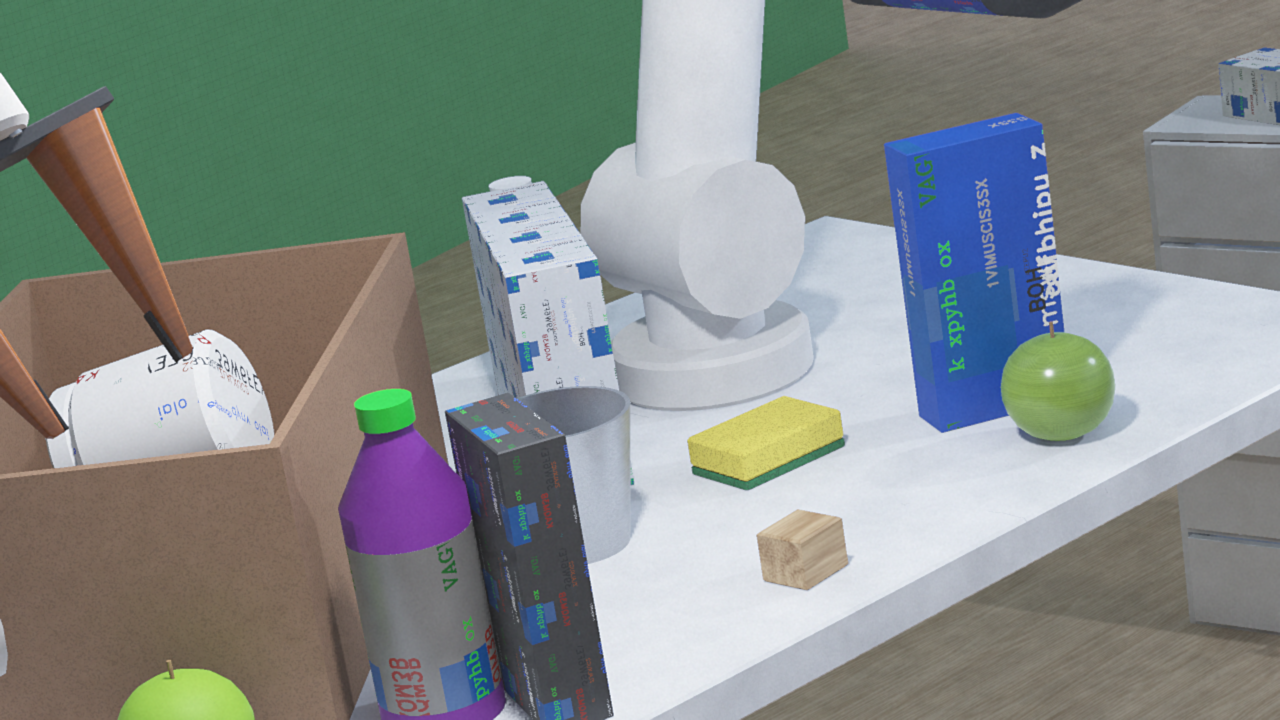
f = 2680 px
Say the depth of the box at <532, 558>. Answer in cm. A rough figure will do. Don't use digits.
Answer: one hundred thirty-seven centimetres
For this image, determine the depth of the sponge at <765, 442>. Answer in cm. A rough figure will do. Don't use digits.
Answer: one hundred sixty-nine centimetres
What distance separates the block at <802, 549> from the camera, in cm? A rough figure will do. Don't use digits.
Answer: one hundred fifty-two centimetres
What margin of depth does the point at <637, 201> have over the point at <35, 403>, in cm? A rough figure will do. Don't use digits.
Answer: ninety-four centimetres
